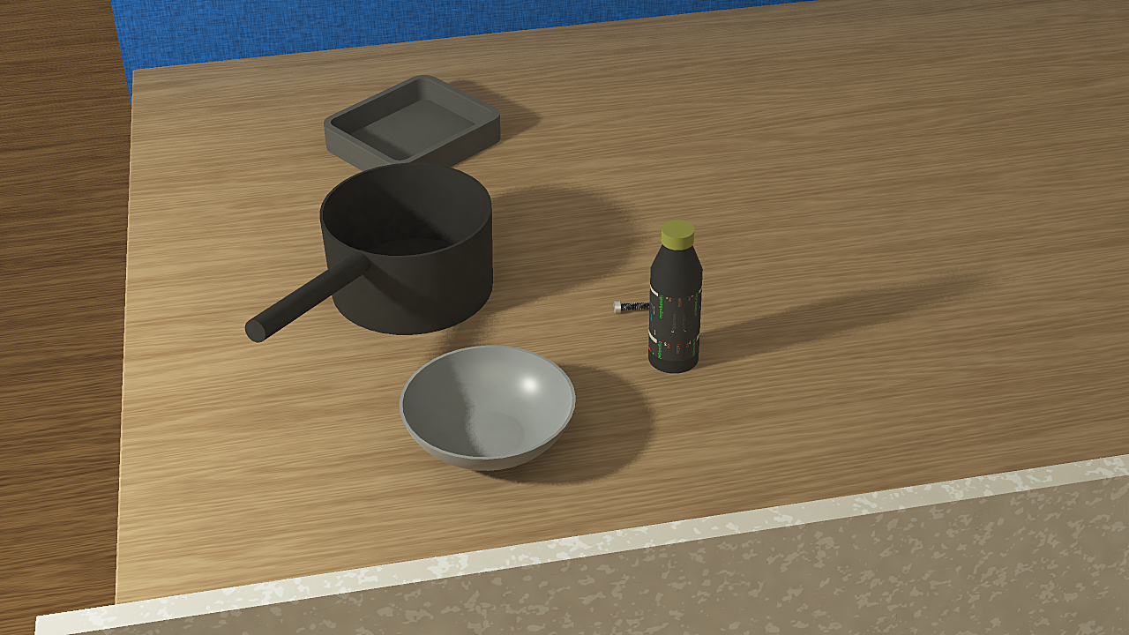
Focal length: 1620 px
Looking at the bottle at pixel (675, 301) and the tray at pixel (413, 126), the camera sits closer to the bottle.
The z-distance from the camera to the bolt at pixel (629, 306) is 5 feet.
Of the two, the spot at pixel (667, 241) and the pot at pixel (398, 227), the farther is the pot at pixel (398, 227).
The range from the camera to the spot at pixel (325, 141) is 6 feet.
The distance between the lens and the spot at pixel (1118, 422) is 5 feet.
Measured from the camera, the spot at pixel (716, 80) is 7 feet away.
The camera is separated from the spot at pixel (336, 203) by 5 feet.
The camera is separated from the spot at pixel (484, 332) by 5 feet.
